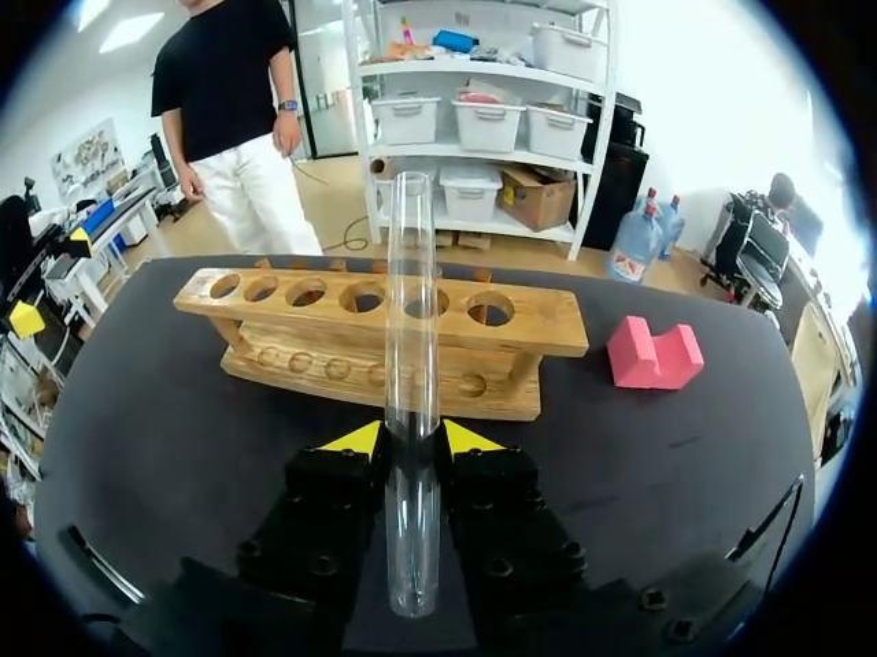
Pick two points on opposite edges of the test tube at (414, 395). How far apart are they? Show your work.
Real size: about 1.8 cm
Opposite edges: (387, 395), (437, 395)
Size in the image = 437 - 387 = 50 px
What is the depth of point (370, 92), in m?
1.488
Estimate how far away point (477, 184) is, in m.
1.277
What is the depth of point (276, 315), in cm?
13.0
